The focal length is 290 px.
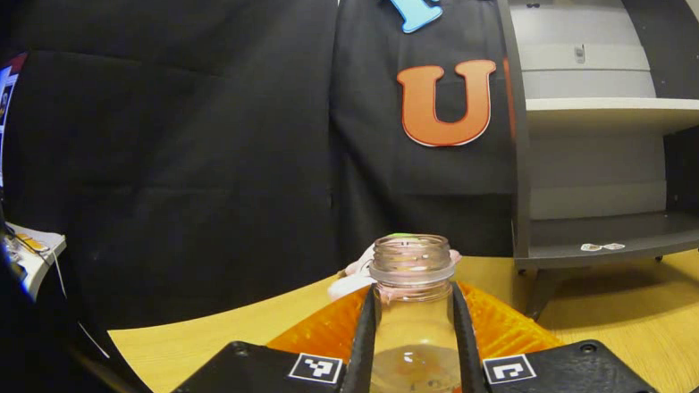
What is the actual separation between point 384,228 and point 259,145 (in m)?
0.473

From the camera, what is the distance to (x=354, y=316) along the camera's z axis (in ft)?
0.367

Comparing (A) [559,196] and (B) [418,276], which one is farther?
(A) [559,196]

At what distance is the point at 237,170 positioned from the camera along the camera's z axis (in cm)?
75.7

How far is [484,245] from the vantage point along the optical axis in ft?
2.251

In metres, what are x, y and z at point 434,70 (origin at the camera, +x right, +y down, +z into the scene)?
(0.234, -0.418, 0.728)

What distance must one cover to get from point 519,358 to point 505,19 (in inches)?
14.19

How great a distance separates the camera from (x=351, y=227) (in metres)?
0.923

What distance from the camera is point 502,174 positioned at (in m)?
0.635

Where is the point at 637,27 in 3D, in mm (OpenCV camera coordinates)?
(585, -402, 256)

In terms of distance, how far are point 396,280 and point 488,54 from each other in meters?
0.804

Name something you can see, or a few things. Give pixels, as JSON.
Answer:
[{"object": "tall dark grey cabinet", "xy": [612, 96]}, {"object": "yellow wooden bench", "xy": [639, 324]}]

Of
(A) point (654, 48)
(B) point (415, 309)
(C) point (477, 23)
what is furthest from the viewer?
(C) point (477, 23)

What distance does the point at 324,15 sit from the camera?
32.58 inches

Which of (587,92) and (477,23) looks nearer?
(587,92)

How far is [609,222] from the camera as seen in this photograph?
1.067 ft

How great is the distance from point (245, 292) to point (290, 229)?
0.887 feet

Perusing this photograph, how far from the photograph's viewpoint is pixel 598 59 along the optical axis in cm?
34.9
